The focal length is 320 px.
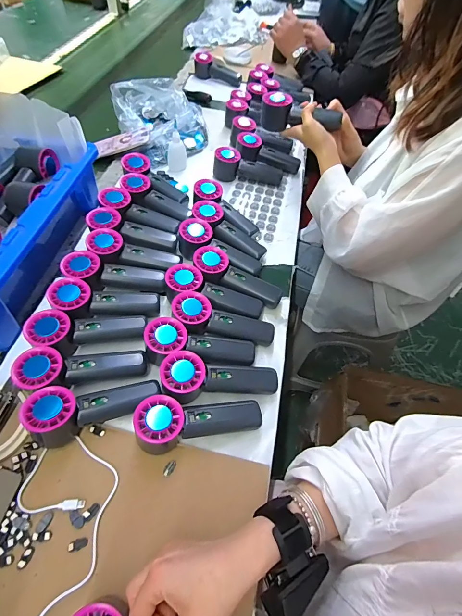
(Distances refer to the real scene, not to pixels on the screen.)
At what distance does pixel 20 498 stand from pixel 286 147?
83.4cm

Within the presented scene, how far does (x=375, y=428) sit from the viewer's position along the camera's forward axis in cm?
36.1

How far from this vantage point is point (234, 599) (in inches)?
9.85

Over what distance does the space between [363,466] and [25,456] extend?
0.387 meters

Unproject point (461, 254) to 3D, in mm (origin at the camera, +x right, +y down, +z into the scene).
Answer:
(389, -91, 546)

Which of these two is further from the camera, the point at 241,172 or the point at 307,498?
the point at 241,172

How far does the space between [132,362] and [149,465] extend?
0.135 meters

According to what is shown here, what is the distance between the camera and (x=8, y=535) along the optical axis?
0.321 meters

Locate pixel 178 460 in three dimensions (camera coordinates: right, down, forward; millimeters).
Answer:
(-65, 188, 383)

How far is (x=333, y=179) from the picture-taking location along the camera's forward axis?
2.066 feet

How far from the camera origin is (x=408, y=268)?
0.593 metres

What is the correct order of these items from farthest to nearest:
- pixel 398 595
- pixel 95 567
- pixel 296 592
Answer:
pixel 95 567 → pixel 296 592 → pixel 398 595

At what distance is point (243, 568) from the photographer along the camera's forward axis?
262 millimetres

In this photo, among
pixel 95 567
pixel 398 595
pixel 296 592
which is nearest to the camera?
pixel 398 595

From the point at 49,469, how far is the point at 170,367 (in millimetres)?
183

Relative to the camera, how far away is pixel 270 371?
437 millimetres

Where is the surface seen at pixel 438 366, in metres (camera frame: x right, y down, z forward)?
(0.830, 0.236, 1.284)

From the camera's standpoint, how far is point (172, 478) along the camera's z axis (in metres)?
0.371

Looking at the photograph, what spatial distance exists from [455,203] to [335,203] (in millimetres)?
191

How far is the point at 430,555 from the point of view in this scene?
0.236 m

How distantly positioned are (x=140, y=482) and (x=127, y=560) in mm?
74

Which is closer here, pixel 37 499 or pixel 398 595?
pixel 398 595

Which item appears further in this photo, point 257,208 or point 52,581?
point 257,208
